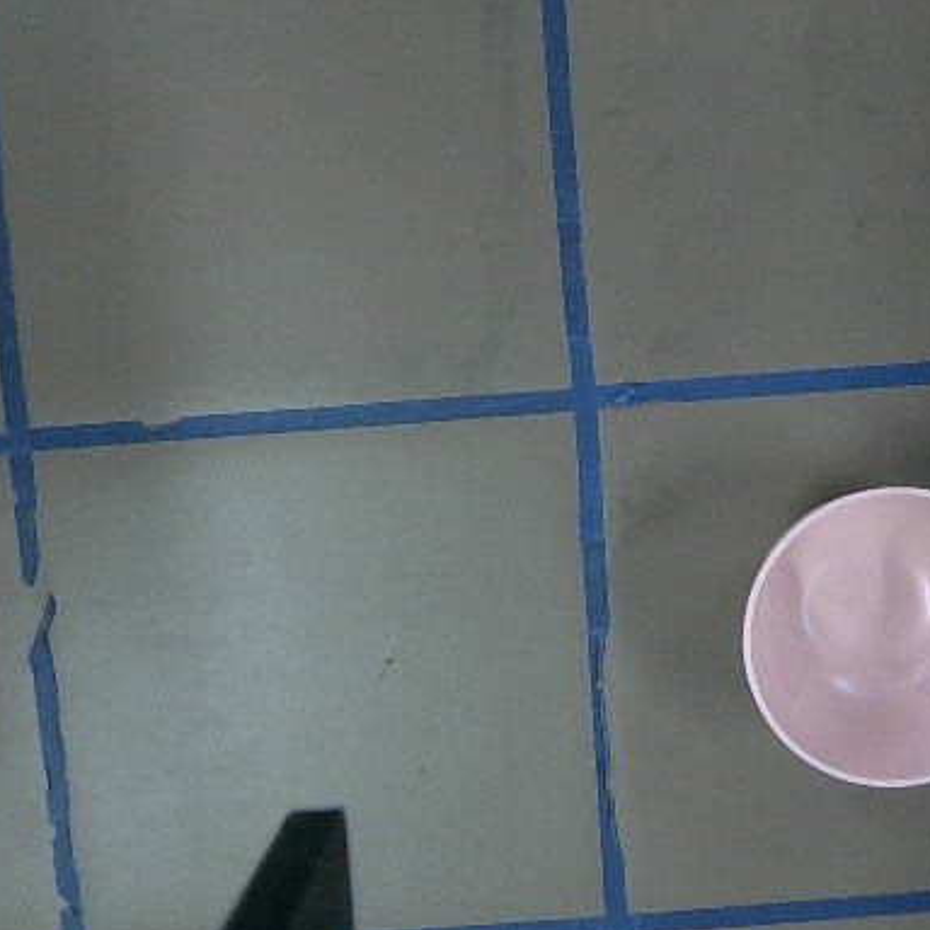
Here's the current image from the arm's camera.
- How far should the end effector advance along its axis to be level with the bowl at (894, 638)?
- about 12.5in
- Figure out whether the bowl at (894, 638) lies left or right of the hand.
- right
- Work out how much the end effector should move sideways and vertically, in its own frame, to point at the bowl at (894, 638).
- right 4.4in; down 2.6in
